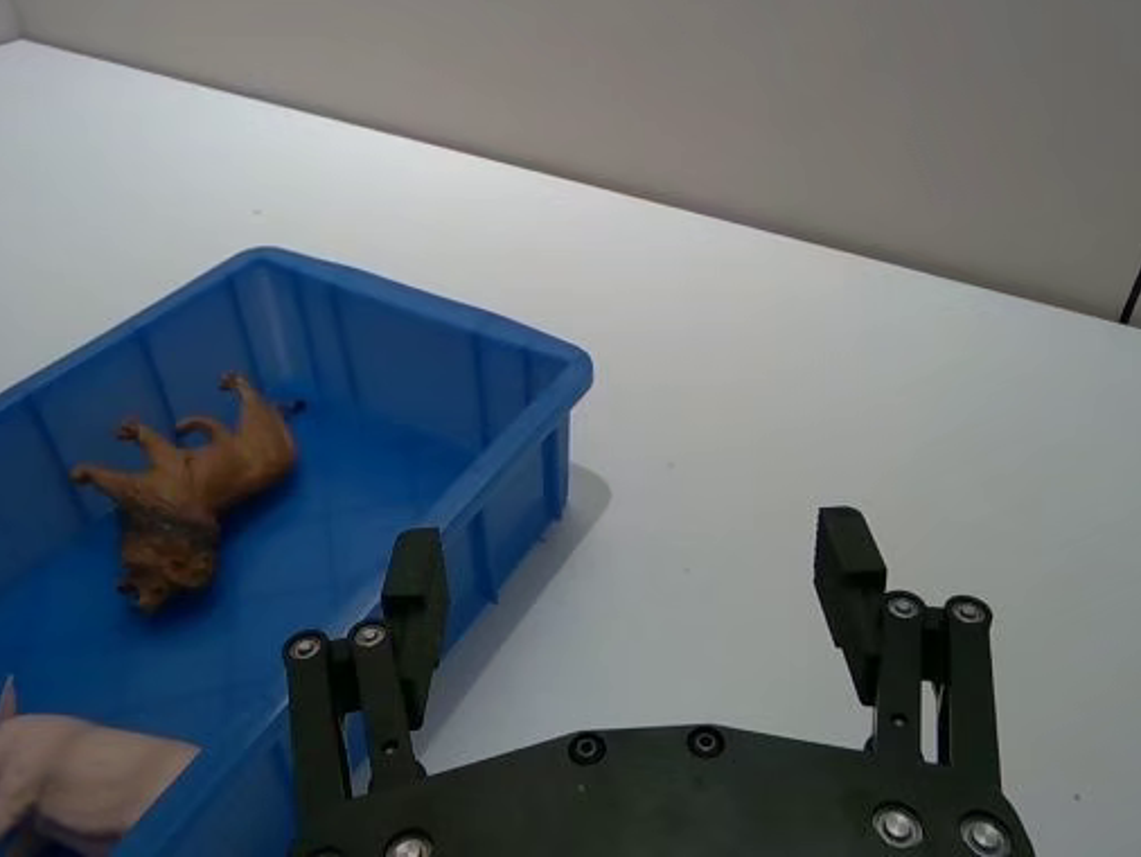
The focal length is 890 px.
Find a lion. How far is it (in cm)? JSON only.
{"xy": [190, 488], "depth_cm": 33.0}
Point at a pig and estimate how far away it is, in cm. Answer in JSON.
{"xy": [55, 772], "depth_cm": 23.8}
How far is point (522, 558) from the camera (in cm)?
34.2
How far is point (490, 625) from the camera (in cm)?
31.9
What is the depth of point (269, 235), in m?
0.54
